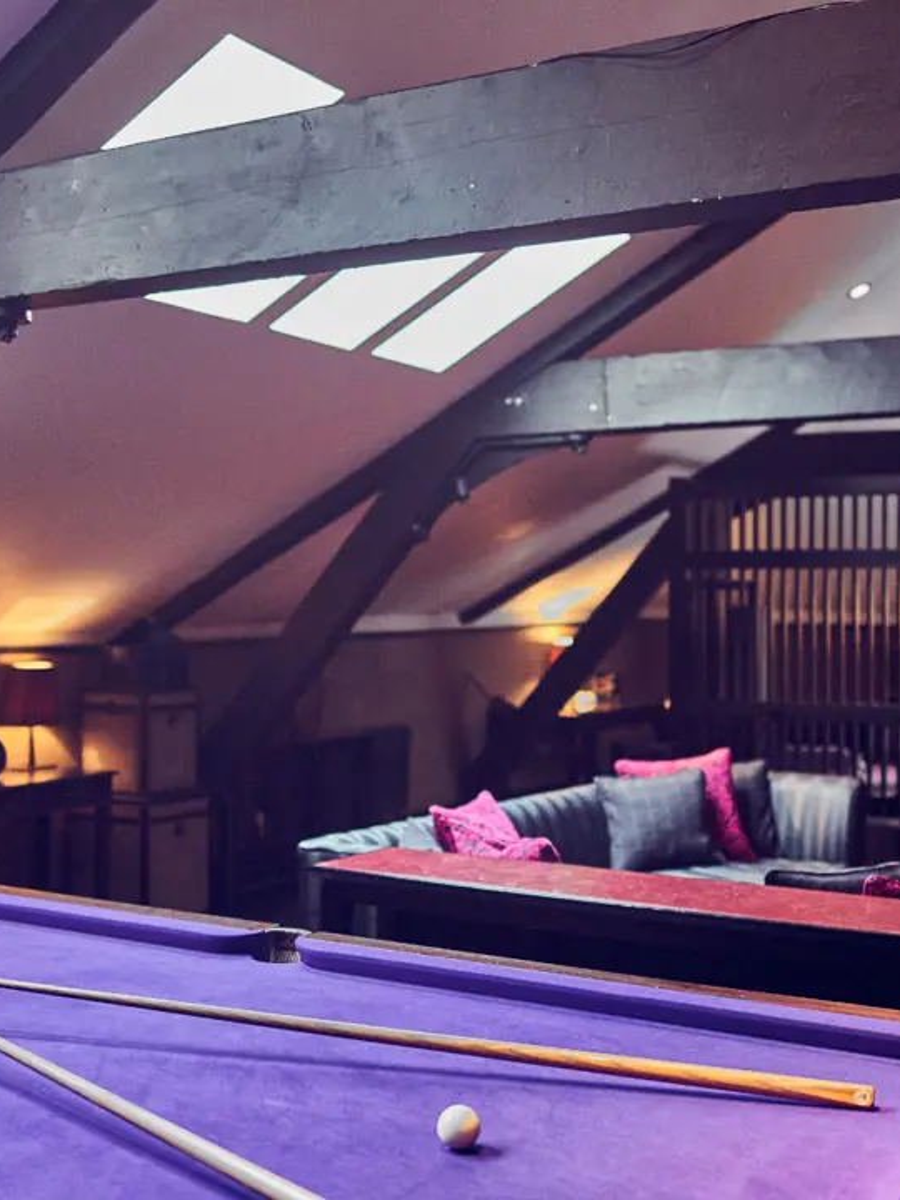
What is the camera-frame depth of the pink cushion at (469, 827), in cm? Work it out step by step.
Edges: (439, 846), (515, 826)
True size across the view ≈ 26.1 cm
Size in pixels = √((515 - 439)² + (846 - 826)²) = 79 px
Focal length ≈ 1540 px
Depth = focal length · true size / size in pixels = 1540 · 26.1 / 79 = 508.8 cm
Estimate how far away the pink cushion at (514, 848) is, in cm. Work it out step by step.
Edges: (465, 850), (561, 857)
True size across the view ≈ 29.5 cm
Size in pixels = √((561 - 465)² + (857 - 850)²) = 96 px
Depth = focal length · true size / size in pixels = 1540 · 29.5 / 96 = 473.2 cm
